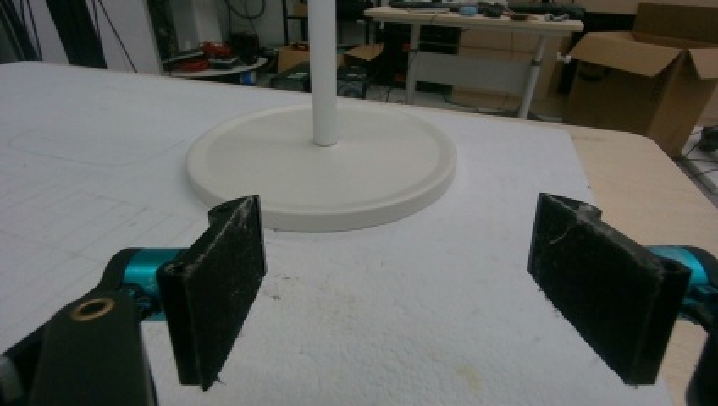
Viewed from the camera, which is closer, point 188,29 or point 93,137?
point 93,137

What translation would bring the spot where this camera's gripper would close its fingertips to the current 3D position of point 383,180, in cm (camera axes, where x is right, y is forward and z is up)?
(0.8, 13.2, 2.4)

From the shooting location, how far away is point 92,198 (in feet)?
0.786

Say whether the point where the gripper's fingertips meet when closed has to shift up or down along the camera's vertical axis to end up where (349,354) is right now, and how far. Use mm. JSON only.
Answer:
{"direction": "down", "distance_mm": 52}

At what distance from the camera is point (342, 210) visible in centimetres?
21.1

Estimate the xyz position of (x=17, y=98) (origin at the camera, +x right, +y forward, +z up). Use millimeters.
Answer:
(-387, 415, 120)

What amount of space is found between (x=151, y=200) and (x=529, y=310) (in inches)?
9.05

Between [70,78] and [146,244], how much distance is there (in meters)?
0.447

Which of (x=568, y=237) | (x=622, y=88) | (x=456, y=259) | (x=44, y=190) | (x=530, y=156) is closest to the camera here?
(x=568, y=237)

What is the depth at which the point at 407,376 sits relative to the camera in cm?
13.8

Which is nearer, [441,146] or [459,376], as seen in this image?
[459,376]

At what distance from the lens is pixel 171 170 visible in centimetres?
27.5

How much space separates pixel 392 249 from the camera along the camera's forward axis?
0.201m

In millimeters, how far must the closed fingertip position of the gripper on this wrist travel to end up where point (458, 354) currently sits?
69

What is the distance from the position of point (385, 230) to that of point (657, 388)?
0.441 feet

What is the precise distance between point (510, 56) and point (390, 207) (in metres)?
2.169

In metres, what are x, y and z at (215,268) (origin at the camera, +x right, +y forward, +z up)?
(-0.028, 0.071, -0.012)

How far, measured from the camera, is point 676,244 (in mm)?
241

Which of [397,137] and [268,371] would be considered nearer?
[268,371]

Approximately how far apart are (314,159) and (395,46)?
2.629 m

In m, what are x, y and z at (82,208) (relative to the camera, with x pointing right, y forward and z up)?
(-0.173, 0.229, -0.003)

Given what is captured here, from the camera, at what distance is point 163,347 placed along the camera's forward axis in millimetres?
146

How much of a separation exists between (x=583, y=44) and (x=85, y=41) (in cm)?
207.6

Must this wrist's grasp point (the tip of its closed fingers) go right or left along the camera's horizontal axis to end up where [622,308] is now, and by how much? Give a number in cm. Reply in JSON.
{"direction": "right", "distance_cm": 3.9}

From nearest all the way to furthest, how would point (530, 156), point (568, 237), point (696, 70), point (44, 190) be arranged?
point (568, 237), point (44, 190), point (530, 156), point (696, 70)

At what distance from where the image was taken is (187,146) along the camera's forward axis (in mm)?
311

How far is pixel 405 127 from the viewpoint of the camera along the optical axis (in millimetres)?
328
